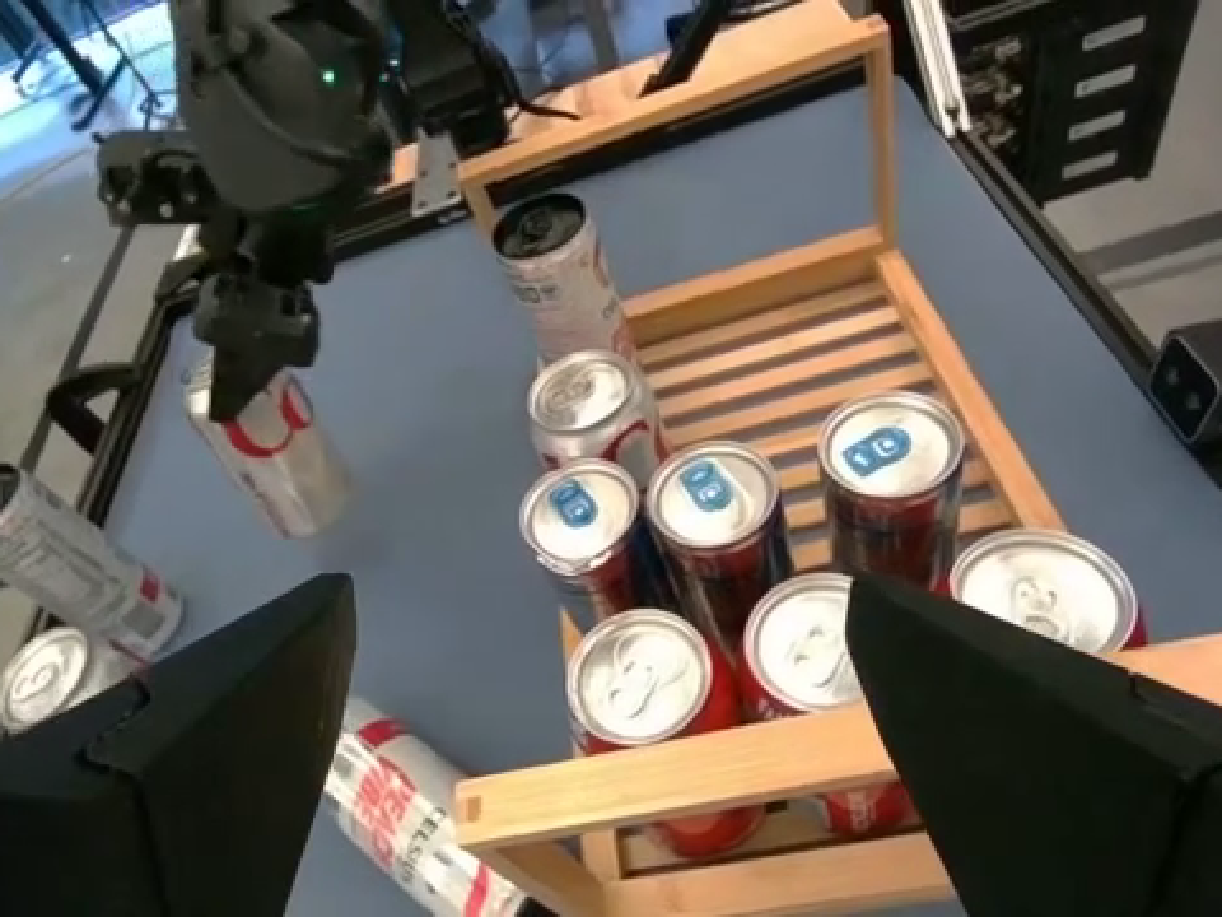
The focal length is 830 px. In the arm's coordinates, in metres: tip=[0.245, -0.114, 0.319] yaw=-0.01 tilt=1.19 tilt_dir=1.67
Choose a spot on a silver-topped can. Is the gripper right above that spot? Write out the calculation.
Silver-topped can: pixel (892, 436)
Spot straight below the gripper: below the picture
Gap right in the picture ~ 0.095 m
Gap up in the picture ~ 0.176 m
Picture right, in the arm's axes = (cos(yaw), sin(yaw)) = (cos(-0.01), sin(-0.01)) = (1.000, -0.010)
Picture up, in the arm's axes = (-sin(yaw), cos(yaw)) = (0.010, 1.000)
Move = gap right * picture right + gap up * picture up = 0.095 * (1.000, -0.010) + 0.176 * (0.010, 1.000) = (0.097, 0.175) m
New position = tip + move = (0.245, -0.114) + (0.097, 0.175) = (0.342, 0.061) m
Length of the move = sqrt(0.097**2 + 0.175**2) = 0.200 m
Lined up (within 0.02 m)? 0.200 >= 0.02, so no
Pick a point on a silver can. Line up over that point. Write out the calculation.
Silver can: pixel (271, 444)
Spot straight below the gripper: below the picture
Gap right in the picture ~ -0.214 m
Gap up in the picture ~ 0.294 m
Picture right, in the arm's axes = (cos(yaw), sin(yaw)) = (cos(-0.01), sin(-0.01)) = (1.000, -0.010)
Picture up, in the arm's axes = (-sin(yaw), cos(yaw)) = (0.010, 1.000)
Move = gap right * picture right + gap up * picture up = -0.214 * (1.000, -0.010) + 0.294 * (0.010, 1.000) = (-0.211, 0.296) m
New position = tip + move = (0.245, -0.114) + (-0.211, 0.296) = (0.034, 0.182) m
Length of the move = sqrt((-0.211)**2 + 0.296**2) = 0.364 m
Already lined up (within 0.02 m)? 0.364 >= 0.02, so no
